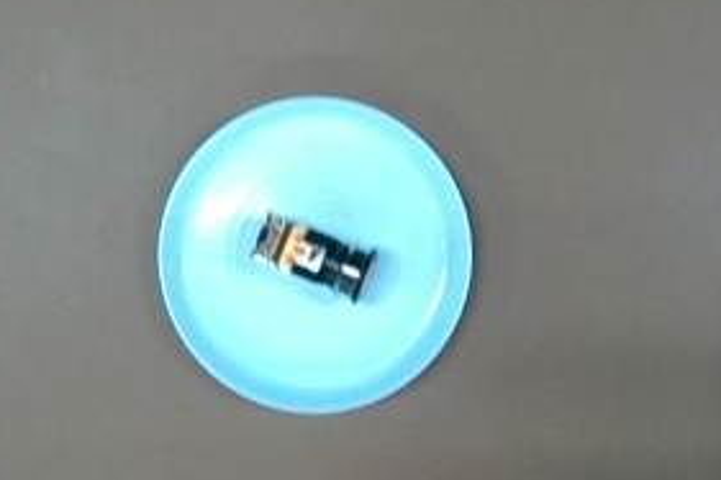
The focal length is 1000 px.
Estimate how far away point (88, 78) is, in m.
0.608
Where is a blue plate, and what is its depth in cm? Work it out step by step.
Pixel: (334, 165)
Edges: (315, 98), (315, 411)
Apparent size = 411 - 98 = 313 px
Real size: about 18.7 cm
Distance = focal length * real size / apparent size = 1000 * 18.7 / 313 = 59.7 cm
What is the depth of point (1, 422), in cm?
61.7
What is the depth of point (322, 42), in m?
0.605
